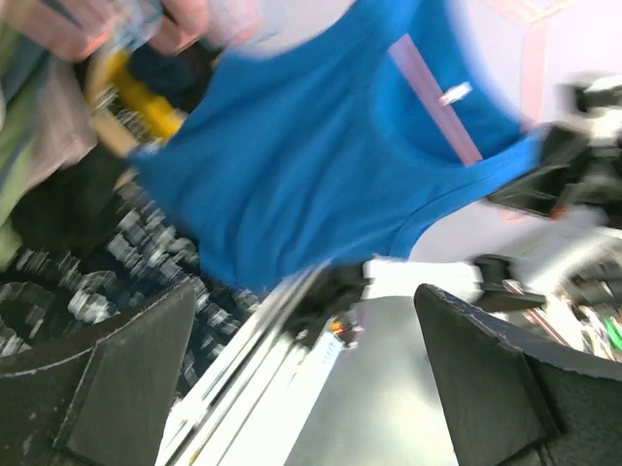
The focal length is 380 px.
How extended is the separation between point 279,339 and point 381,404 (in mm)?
238

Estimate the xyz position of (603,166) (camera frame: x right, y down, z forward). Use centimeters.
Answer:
(32.5, -7.8, 41.8)

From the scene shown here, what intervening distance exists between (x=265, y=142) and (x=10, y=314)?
37.9 centimetres

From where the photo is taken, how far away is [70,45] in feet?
0.857

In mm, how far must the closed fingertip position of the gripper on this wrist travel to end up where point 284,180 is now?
292

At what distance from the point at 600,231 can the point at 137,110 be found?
808mm

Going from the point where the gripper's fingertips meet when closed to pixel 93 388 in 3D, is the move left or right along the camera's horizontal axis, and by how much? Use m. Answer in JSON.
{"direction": "left", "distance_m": 0.043}

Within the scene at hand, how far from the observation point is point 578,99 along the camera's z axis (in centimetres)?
42.1

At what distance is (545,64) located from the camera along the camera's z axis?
0.668 meters

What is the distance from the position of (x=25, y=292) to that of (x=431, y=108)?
538 millimetres

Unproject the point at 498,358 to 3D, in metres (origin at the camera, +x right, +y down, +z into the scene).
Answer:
(0.043, 0.028, 0.086)

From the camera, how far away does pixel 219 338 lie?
600mm

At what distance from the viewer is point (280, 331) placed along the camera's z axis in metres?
0.673

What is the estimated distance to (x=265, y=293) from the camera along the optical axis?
70.1 centimetres

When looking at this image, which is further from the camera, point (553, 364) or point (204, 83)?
point (204, 83)

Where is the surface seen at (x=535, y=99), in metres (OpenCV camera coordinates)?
(0.416, -0.257, 0.700)

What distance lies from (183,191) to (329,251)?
192 mm

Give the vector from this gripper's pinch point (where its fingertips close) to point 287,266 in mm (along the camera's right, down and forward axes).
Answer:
(-30, 19, 336)

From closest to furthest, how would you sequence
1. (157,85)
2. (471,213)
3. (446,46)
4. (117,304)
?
(446,46) → (117,304) → (157,85) → (471,213)

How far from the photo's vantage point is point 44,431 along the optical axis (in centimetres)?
6.4

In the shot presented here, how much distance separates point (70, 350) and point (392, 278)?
60.9cm

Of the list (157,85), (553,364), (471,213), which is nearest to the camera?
(553,364)

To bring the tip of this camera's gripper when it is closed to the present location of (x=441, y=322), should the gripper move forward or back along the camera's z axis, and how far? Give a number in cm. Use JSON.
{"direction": "back", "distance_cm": 2.7}

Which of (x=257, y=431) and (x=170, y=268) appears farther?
(x=170, y=268)

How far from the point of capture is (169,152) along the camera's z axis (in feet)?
1.417

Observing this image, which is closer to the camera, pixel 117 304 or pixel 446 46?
pixel 446 46

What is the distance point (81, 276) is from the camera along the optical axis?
0.530 m
